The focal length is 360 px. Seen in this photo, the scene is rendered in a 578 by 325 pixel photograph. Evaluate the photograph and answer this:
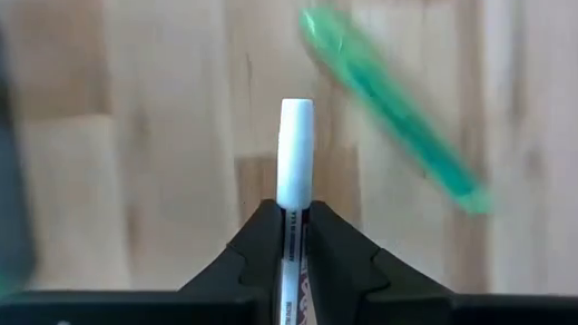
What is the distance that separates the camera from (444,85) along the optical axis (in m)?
0.122

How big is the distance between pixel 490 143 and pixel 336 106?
0.052m

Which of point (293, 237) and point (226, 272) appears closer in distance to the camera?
point (226, 272)

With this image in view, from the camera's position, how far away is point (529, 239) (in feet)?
0.414

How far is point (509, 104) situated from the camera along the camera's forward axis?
12.3 centimetres

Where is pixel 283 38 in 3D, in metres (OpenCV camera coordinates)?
(-0.002, -0.042, 0.122)

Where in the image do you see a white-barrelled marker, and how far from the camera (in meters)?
(295, 155), 0.098 meters

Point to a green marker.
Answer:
(390,121)

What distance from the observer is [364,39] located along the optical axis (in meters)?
0.121

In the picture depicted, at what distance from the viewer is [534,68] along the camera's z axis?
122 mm

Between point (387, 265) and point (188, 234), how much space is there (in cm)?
8.0

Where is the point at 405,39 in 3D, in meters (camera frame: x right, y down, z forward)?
(0.039, -0.041, 0.121)

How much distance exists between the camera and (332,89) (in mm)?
123

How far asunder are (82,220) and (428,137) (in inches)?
4.95

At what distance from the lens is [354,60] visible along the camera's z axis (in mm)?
122

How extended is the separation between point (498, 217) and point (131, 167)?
0.128 metres

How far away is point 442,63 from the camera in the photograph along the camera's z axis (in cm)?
12.2

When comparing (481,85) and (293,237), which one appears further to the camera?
(481,85)

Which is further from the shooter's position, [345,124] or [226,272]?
[345,124]
